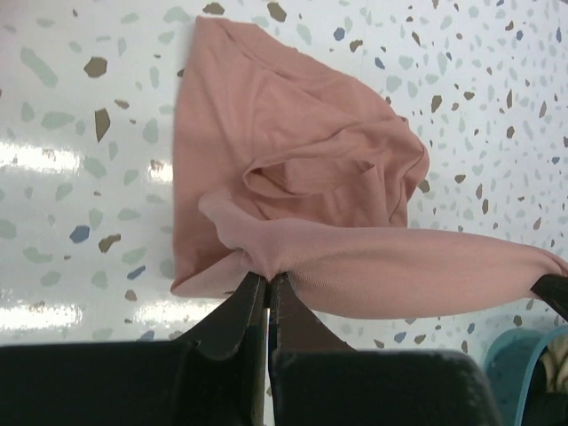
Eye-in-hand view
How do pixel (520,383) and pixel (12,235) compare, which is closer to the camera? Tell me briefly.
Pixel (12,235) is the nearer one.
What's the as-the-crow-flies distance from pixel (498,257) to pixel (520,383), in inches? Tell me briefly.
About 12.1 inches.
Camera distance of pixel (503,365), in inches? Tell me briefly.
18.1 inches.
